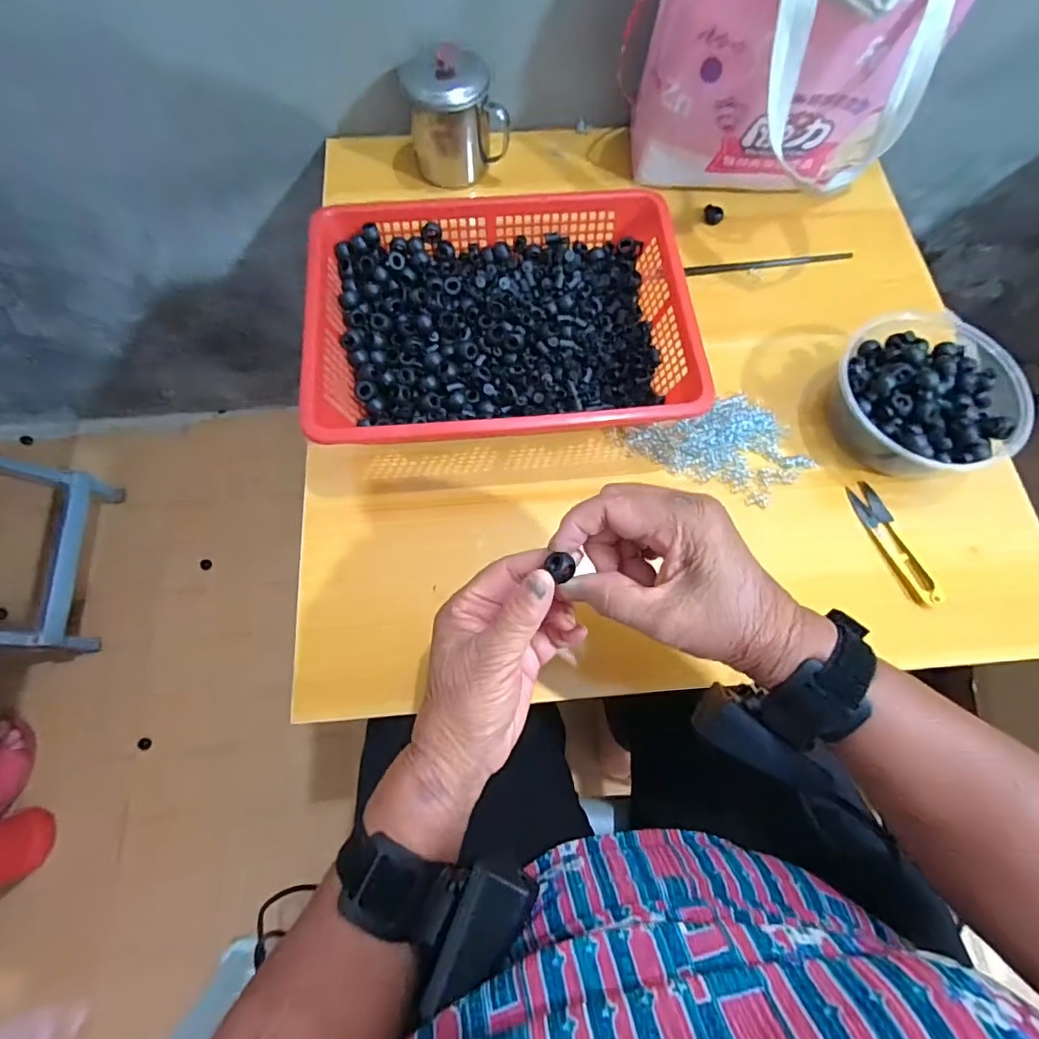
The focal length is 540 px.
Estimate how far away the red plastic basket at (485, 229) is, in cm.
45.6
